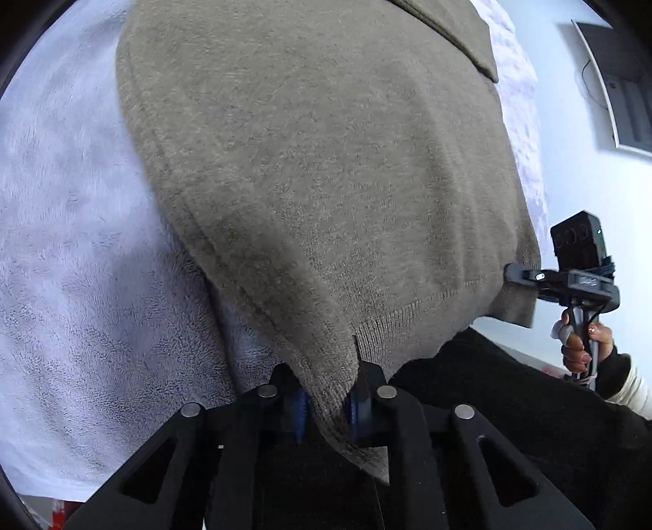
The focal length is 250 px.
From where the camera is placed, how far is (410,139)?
0.138 metres

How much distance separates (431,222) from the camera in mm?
147

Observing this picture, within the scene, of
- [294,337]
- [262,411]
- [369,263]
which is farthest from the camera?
[369,263]

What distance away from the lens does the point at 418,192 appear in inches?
5.62

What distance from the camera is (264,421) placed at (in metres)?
0.069

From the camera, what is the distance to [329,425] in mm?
87

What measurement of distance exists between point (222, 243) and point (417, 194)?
4.56 inches

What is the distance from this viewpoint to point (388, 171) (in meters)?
0.133

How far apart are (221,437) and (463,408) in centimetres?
8.1

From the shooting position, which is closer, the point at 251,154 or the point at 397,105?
the point at 251,154

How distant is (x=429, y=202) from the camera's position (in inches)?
5.73

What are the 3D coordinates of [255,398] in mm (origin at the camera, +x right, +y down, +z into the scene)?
(-24, 41, 75)

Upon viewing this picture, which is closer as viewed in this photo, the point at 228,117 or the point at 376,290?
the point at 228,117

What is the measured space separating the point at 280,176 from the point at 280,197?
0.43 inches

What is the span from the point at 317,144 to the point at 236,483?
138 millimetres

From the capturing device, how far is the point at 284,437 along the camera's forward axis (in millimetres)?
67

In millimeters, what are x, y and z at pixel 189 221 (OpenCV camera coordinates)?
(-53, -21, 85)

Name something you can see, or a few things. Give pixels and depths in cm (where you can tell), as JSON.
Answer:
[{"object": "sweater", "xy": [326, 184], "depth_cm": 11.8}, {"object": "bed", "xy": [81, 245]}]
